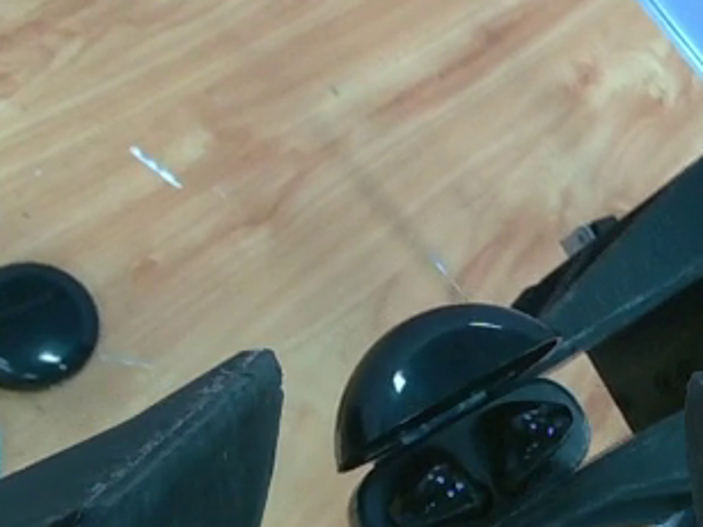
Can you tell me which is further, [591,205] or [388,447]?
[591,205]

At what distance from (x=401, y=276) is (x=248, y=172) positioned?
0.289 ft

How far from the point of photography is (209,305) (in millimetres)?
395

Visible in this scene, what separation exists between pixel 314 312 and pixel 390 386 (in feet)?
0.876

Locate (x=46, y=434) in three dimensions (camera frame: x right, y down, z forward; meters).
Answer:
(-0.111, 0.063, 0.349)

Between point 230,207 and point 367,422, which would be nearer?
point 367,422

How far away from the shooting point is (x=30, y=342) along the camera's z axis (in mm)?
338

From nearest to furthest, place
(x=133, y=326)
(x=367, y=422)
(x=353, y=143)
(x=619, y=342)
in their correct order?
(x=367, y=422)
(x=619, y=342)
(x=133, y=326)
(x=353, y=143)

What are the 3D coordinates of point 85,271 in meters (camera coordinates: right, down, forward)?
(-0.106, 0.003, 0.379)

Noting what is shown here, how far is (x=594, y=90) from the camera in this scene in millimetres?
560

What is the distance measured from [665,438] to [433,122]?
1.102 feet

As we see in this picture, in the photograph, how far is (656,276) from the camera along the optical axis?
180 millimetres

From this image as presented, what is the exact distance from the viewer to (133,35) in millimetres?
431

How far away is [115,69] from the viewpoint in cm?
42.0

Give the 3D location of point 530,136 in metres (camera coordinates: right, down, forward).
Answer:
(0.105, -0.075, 0.518)

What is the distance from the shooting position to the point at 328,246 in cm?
43.1

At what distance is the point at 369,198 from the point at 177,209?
9.7cm

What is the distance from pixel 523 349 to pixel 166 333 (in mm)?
251

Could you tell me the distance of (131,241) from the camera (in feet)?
1.284

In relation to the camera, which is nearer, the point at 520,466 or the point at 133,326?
the point at 520,466

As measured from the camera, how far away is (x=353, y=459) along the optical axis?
154 millimetres

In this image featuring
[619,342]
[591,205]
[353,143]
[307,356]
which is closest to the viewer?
[619,342]

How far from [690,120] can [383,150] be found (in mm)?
253
